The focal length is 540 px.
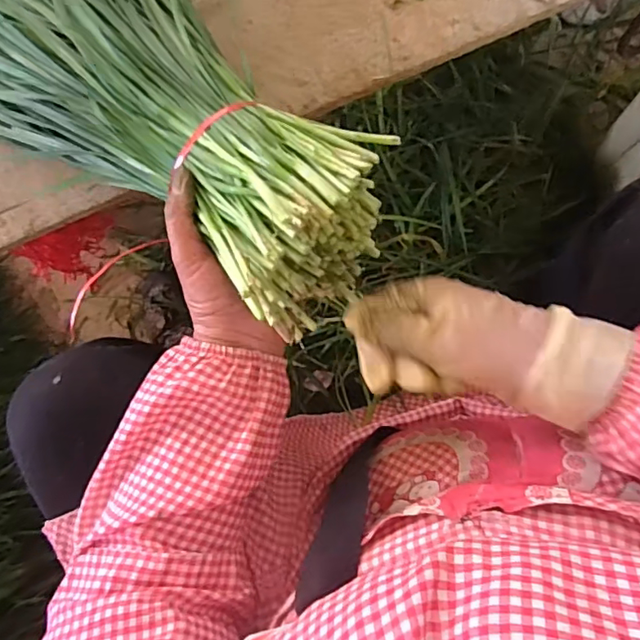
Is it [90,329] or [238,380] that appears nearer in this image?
[238,380]

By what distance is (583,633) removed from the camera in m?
0.16

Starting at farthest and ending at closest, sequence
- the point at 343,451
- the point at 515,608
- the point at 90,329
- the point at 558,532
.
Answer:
the point at 90,329 > the point at 343,451 > the point at 558,532 > the point at 515,608

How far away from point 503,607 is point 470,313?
0.15 m

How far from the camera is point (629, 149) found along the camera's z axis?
599 millimetres

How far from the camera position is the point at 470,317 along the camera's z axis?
0.28m

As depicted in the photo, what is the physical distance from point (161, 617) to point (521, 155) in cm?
59.9

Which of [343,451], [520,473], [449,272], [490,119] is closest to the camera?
[520,473]

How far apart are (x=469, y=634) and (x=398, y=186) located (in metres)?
0.52

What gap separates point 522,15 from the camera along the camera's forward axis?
1.386ft

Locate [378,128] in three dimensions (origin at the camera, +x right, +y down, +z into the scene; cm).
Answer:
(6.4, -22.1, 63.3)

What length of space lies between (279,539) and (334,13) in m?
0.40

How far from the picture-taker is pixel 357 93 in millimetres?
424

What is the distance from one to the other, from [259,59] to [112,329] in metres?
0.51

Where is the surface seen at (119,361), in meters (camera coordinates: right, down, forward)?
(-0.139, 0.029, 0.360)

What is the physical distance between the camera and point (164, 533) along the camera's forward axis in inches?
11.40

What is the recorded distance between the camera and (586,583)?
183 millimetres

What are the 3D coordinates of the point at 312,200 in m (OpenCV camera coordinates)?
(-0.005, -0.062, 0.280)

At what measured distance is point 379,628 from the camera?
0.593ft

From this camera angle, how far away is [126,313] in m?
0.81

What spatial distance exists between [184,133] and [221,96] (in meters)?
0.03

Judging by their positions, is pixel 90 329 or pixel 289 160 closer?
pixel 289 160

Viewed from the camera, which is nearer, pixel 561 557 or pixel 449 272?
pixel 561 557
